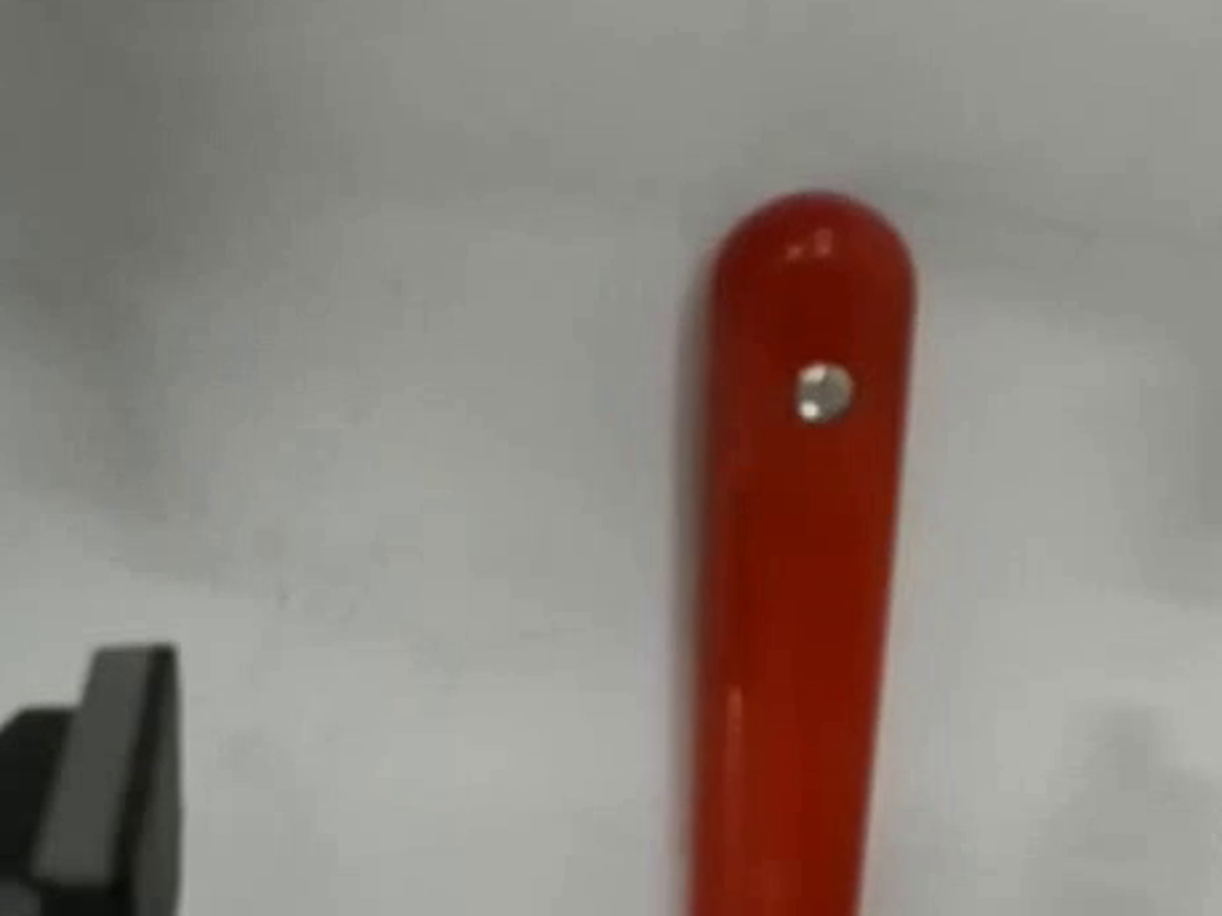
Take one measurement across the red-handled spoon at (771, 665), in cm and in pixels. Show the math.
Physical span ≈ 1.7 cm
Opposite edges: (688, 660), (882, 672)
Span in pixels = √((882 - 688)² + (672 - 660)²) = 194 px
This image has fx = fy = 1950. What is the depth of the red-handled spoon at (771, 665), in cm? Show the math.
Distance = focal length × physical span / span in pixels = 1950 × 1.7 / 194 = 17.1 cm
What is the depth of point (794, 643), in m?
0.174
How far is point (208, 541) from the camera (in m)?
0.182
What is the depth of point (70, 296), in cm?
17.9
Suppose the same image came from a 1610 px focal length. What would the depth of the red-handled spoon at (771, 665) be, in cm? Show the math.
Distance = focal length × physical span / span in pixels = 1610 × 1.7 / 194 = 14.1 cm
